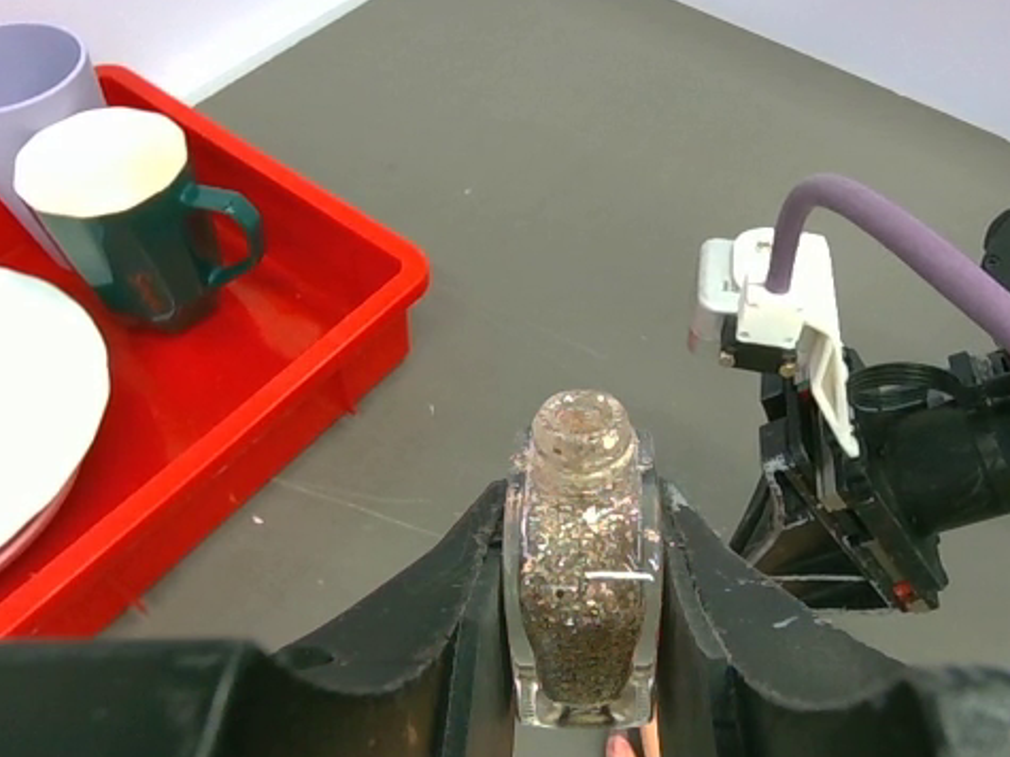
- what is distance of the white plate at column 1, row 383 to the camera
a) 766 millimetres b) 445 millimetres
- b
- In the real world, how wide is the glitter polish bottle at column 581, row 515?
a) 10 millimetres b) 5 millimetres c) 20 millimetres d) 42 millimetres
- c
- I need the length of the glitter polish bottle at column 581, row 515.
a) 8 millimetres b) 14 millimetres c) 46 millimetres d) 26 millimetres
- c
